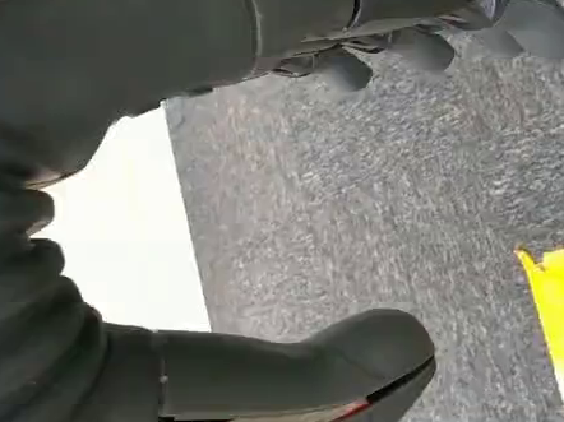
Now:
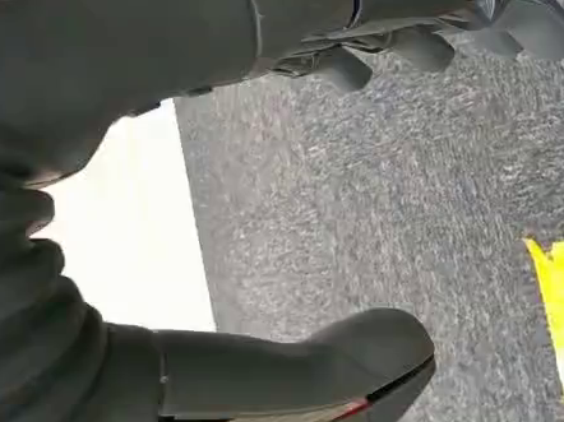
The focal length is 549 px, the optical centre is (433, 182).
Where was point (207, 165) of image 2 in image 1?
[204, 196]
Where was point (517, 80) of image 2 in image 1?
[500, 97]
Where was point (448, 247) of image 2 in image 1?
[443, 264]
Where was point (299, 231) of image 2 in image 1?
[296, 257]
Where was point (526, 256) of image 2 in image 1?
[519, 269]
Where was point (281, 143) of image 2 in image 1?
[276, 171]
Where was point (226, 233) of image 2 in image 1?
[225, 264]
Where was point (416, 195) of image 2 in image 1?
[409, 215]
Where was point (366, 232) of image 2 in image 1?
[363, 254]
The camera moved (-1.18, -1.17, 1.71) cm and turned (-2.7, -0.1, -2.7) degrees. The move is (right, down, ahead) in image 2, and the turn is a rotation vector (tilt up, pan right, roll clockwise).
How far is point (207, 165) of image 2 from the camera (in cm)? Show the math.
Same point in image 1: (204, 196)
Lens distortion: small
Without the rotation = (204, 196) rotated by (2.7, 0.1, 2.7) degrees = (205, 159)
Shift in y = 159 - 165 = -6 px, too small to triangulate
Depth by eye: about 140.2 cm
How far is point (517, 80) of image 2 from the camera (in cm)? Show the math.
Same point in image 1: (500, 97)
Lens distortion: small
Without the rotation = (500, 97) rotated by (2.7, 0.1, 2.7) degrees = (506, 74)
Shift in x = 506 - 517 = -11 px
Pixels from centre = 506 - 433 = 73 px
Depth = (focal length * move right - pixels from centre * move ahead) / shift = (549 * (-1.18) - 73 * 1.71) / (-11) = (-647.82 - 124.83) / (-11) = -772.65 / (-11) = 70.2 cm
